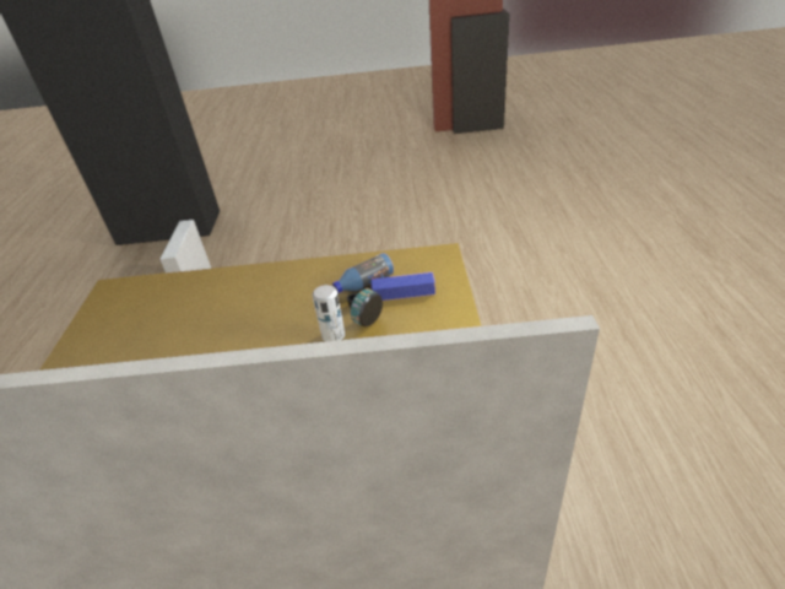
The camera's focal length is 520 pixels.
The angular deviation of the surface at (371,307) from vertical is 1°.
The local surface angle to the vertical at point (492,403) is 0°.
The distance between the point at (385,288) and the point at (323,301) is 8 in.
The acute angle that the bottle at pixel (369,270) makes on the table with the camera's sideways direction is 35°.
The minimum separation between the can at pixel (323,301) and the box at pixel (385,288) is 5 in.
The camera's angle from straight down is 52°.
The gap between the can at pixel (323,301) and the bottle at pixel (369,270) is 4 in.
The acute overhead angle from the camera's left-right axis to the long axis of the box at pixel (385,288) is 5°.
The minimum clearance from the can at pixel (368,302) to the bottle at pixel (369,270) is 3 in.
